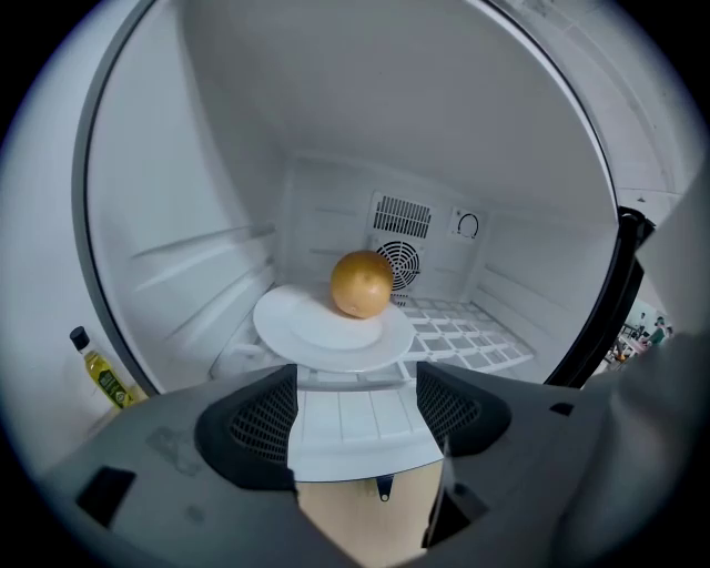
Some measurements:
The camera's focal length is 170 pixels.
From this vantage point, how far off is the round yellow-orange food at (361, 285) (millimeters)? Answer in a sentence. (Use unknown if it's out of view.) From the lens, the round yellow-orange food at (361, 285) is about 155 mm away.
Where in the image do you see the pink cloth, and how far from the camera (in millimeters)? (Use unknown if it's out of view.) unknown
